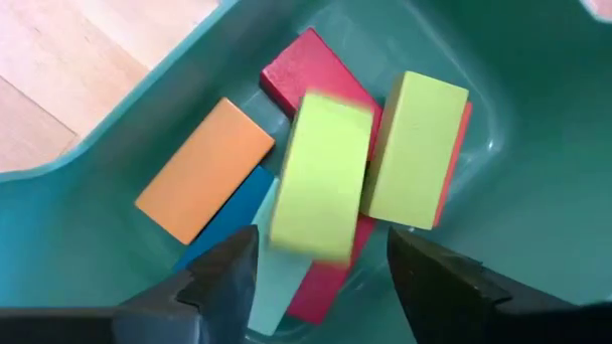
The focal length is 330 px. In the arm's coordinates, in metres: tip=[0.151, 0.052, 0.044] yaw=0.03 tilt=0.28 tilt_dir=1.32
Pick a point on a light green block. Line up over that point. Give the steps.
Light green block: pixel (427, 101)
Spot straight below the gripper: (320, 230)
Gap right in the image ≈ 0.048 m
Gap up in the image ≈ 0.050 m
Image right, in the arm's axes = (cos(yaw), sin(yaw)) = (cos(0.03), sin(0.03)) = (1.000, 0.030)
Image up, in the arm's axes = (-sin(yaw), cos(yaw)) = (-0.030, 1.000)
Move = gap right × image right + gap up × image up = 0.048 × (1.000, 0.030) + 0.050 × (-0.030, 1.000) = (0.046, 0.051) m
New position = tip + move = (0.151, 0.052) + (0.046, 0.051) = (0.197, 0.103) m
Distance to move = √(0.046² + 0.051²) = 0.069 m
Lined up already (within 0.02 m)? 0.069 ≥ 0.02, so no
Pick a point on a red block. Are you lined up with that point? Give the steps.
Red block: pixel (306, 66)
Spot straight below the gripper: (320, 230)
Gap right in the image ≈ -0.002 m
Gap up in the image ≈ 0.066 m
Image right, in the arm's axes = (cos(yaw), sin(yaw)) = (cos(0.03), sin(0.03)) = (1.000, 0.030)
Image up, in the arm's axes = (-sin(yaw), cos(yaw)) = (-0.030, 1.000)
Move = gap right × image right + gap up × image up = -0.002 × (1.000, 0.030) + 0.066 × (-0.030, 1.000) = (-0.004, 0.066) m
New position = tip + move = (0.151, 0.052) + (-0.004, 0.066) = (0.147, 0.118) m
Distance to move = √((-0.004)² + 0.066²) = 0.066 m
Lined up (within 0.02 m)? 0.066 ≥ 0.02, so no
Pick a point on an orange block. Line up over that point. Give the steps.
Orange block: pixel (192, 186)
Spot straight below the gripper: (320, 230)
Gap right in the image ≈ -0.051 m
Gap up in the image ≈ 0.015 m
Image right, in the arm's axes = (cos(yaw), sin(yaw)) = (cos(0.03), sin(0.03)) = (1.000, 0.030)
Image up, in the arm's axes = (-sin(yaw), cos(yaw)) = (-0.030, 1.000)
Move = gap right × image right + gap up × image up = -0.051 × (1.000, 0.030) + 0.015 × (-0.030, 1.000) = (-0.051, 0.013) m
New position = tip + move = (0.151, 0.052) + (-0.051, 0.013) = (0.100, 0.065) m
Distance to move = √((-0.051)² + 0.013²) = 0.053 m
Lined up already (within 0.02 m)? 0.053 ≥ 0.02, so no
